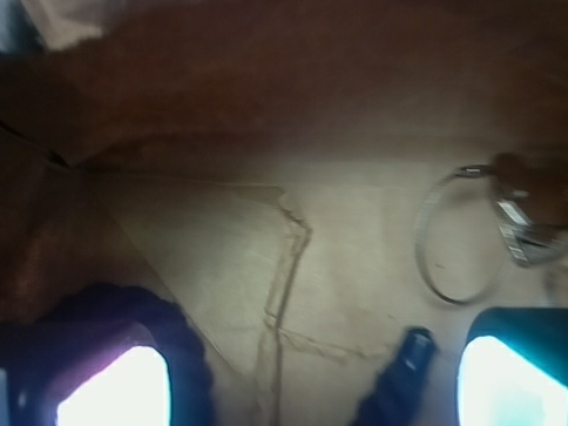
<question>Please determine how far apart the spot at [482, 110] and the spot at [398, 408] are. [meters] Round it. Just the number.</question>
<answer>0.11</answer>
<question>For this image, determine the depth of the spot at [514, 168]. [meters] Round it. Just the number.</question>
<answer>0.15</answer>
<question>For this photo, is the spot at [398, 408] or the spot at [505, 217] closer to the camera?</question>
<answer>spot at [398, 408]</answer>
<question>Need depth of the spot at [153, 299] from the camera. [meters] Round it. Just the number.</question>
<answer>0.14</answer>
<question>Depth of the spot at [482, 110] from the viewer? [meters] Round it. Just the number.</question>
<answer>0.14</answer>
